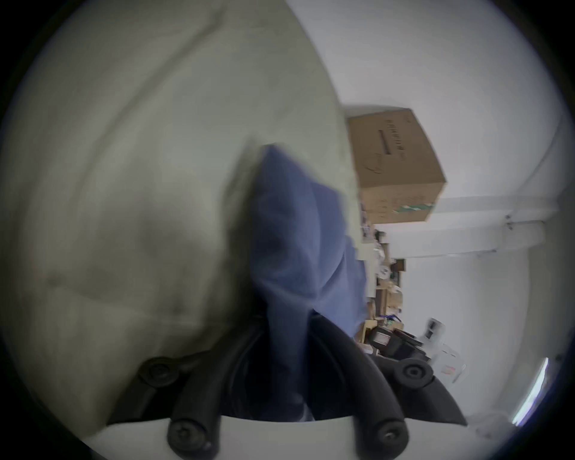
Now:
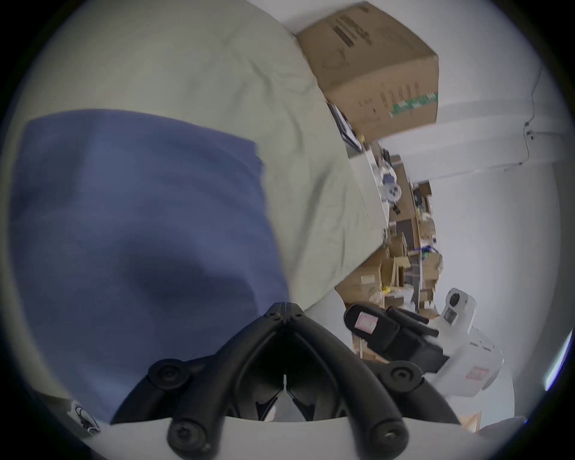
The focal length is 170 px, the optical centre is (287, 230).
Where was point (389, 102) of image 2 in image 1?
[397, 203]
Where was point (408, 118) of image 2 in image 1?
[406, 215]
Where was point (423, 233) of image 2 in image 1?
[391, 303]
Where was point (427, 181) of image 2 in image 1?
[403, 259]
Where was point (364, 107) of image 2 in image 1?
[378, 203]
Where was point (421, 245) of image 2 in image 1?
[387, 313]
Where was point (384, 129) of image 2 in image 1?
[385, 219]
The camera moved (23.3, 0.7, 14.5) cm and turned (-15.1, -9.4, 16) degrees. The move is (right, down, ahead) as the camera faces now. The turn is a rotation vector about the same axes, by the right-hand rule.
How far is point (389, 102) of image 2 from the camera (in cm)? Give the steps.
In image 1: (397, 203)
Lens distortion: too large to triangulate
Depth by eye ≈ 50.7 cm
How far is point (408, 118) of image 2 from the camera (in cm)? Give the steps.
In image 1: (406, 215)
Lens distortion: too large to triangulate
Depth by eye ≈ 59.5 cm
